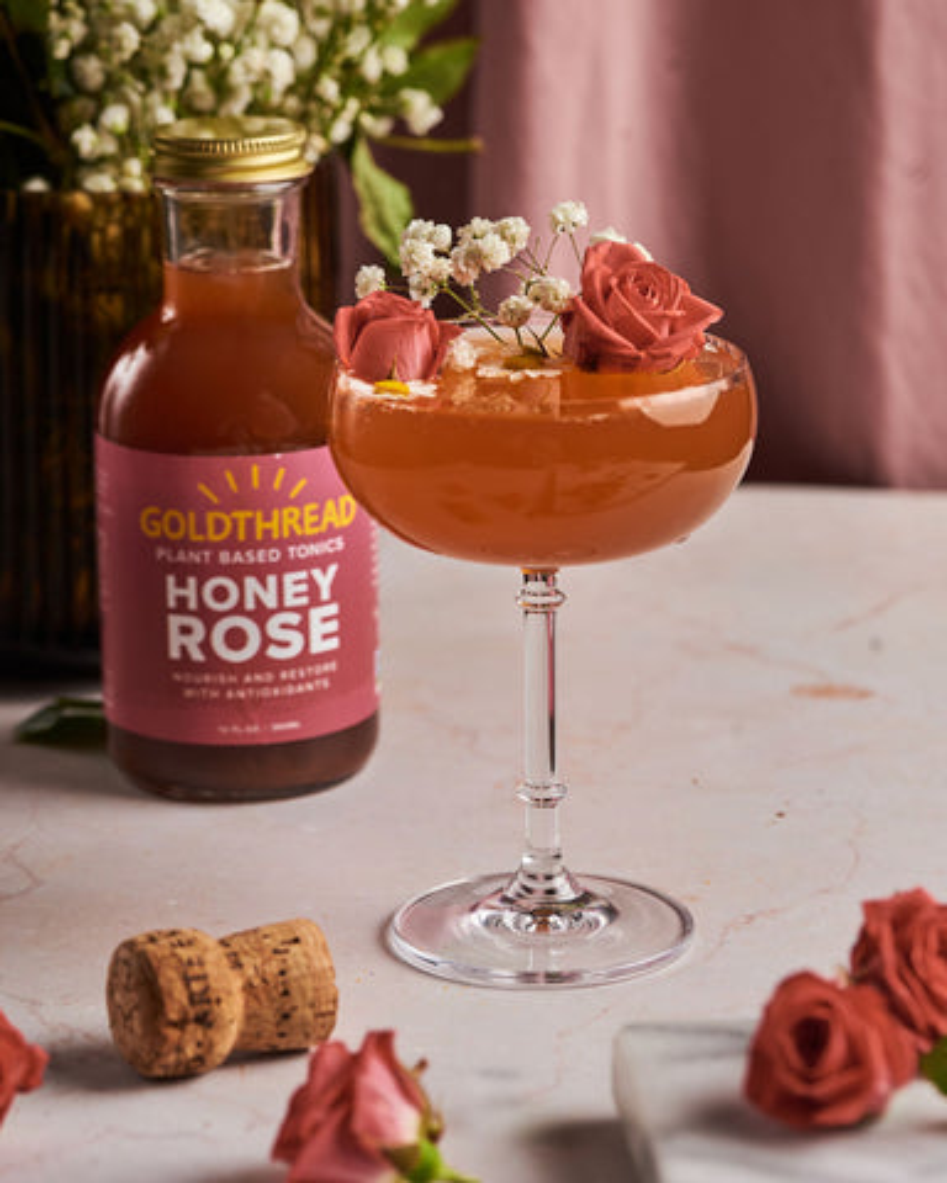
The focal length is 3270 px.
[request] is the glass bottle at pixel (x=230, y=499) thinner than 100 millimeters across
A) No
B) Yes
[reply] B
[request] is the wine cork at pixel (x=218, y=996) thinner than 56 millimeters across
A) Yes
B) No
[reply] A
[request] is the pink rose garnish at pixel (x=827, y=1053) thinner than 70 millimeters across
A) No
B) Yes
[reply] B
